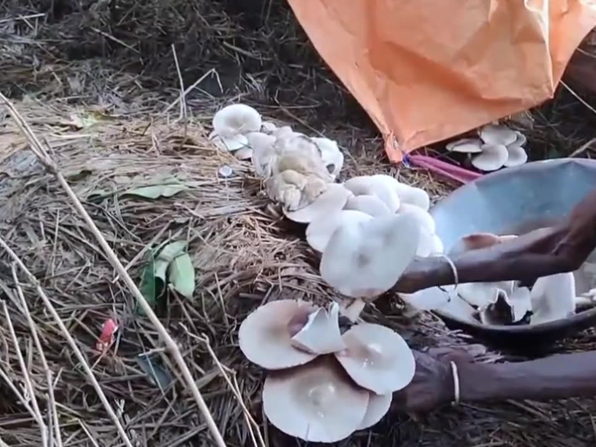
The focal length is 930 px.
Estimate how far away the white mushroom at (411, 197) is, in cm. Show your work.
Edges: (396, 191), (430, 201)
True size ≈ 8.1 cm
Apparent size = √((430 − 396)² + (201 − 191)²) = 35 px
Distance = focal length × true size / apparent size = 930 × 8.1 / 35 = 215.2 cm
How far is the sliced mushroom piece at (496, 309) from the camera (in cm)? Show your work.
Edges: (478, 313), (513, 313)
True size ≈ 7.5 cm
Apparent size = 513 − 478 = 35 px
Distance = focal length × true size / apparent size = 930 × 7.5 / 35 = 199.3 cm
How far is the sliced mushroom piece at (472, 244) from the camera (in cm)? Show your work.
Edges: (447, 252), (498, 240)
True size ≈ 11.5 cm
Apparent size = √((498 − 447)² + (252 − 240)²) = 52 px
Distance = focal length × true size / apparent size = 930 × 11.5 / 52 = 205.7 cm
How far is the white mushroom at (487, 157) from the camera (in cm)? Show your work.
Edges: (471, 159), (508, 159)
True size ≈ 10.1 cm
Apparent size = 508 − 471 = 37 px
Distance = focal length × true size / apparent size = 930 × 10.1 / 37 = 253.9 cm
